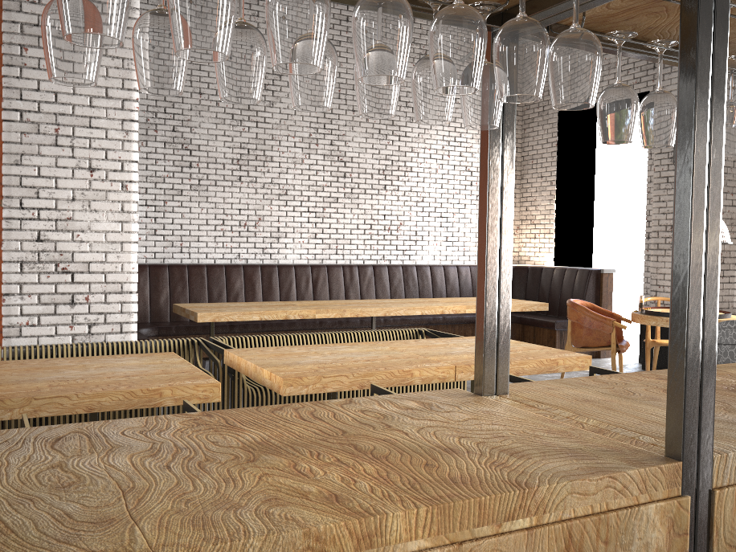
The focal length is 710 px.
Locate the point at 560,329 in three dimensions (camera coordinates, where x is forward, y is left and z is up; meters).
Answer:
(8.86, -2.38, -0.67)

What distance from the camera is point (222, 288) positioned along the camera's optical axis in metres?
8.26

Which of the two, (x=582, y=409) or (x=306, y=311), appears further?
(x=306, y=311)

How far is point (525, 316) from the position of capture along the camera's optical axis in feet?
30.6

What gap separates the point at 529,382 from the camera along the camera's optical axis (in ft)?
6.43

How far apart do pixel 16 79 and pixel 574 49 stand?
165 inches

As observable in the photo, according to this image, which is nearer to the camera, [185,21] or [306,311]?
[185,21]

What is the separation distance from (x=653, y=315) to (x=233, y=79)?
604 cm

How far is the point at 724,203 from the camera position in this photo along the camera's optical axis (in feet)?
25.1

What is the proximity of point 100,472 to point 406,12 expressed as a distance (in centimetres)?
88

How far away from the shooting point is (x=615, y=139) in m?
1.76

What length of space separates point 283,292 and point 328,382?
16.9 ft

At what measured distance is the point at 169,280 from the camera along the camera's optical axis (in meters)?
8.01

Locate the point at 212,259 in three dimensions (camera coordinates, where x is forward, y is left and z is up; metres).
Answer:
(8.74, 1.91, 0.21)

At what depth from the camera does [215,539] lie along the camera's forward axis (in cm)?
89

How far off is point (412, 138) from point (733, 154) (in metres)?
8.09

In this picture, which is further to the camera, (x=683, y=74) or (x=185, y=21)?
(x=683, y=74)

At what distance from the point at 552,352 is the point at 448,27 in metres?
3.56

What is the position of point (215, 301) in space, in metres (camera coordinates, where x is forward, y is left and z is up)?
(8.21, 1.76, -0.30)

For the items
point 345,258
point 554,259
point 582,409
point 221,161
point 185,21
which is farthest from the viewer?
point 554,259

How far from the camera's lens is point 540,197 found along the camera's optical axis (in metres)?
10.5

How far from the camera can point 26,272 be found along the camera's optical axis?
455 cm

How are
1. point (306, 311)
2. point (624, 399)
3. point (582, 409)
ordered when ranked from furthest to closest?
point (306, 311)
point (624, 399)
point (582, 409)
